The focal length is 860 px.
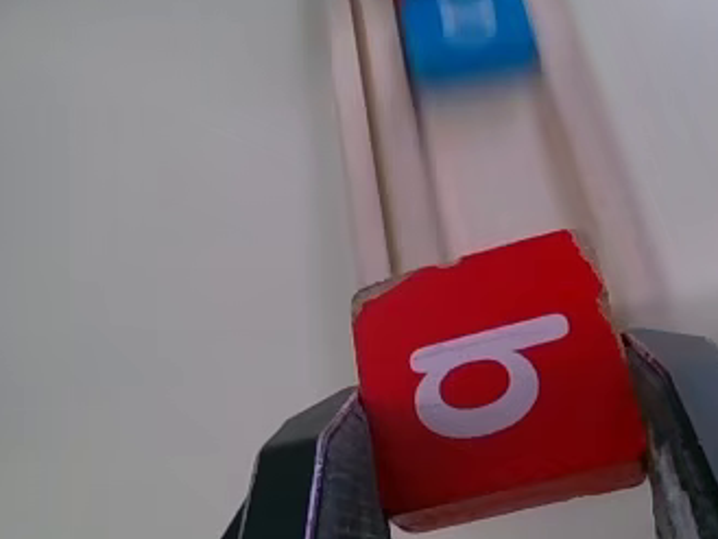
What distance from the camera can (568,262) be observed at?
10.0 cm

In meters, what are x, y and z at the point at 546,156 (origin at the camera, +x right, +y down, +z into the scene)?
(0.043, -0.026, 0.197)

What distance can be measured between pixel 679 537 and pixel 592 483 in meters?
0.018

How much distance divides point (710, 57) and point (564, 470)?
15.7 cm

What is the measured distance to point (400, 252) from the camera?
183 millimetres

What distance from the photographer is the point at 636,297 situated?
6.81 inches

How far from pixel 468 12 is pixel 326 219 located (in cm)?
6.7

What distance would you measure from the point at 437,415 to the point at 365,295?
0.019 m

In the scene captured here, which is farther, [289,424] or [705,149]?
[705,149]

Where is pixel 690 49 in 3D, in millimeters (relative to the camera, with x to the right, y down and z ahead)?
(83, -55, 214)

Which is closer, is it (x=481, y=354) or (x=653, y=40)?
(x=481, y=354)

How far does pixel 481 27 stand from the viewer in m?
0.213

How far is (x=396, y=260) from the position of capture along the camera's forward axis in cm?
18.2

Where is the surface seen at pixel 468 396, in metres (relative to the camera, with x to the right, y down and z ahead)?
(0.012, 0.014, 0.096)

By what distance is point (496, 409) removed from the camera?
0.309 feet

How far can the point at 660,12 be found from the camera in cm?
22.2

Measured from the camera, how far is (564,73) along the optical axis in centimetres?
21.1

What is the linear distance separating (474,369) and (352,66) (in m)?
0.131

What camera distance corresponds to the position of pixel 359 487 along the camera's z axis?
86mm

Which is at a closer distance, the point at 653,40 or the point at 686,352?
the point at 686,352

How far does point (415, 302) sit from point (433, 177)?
9.6cm
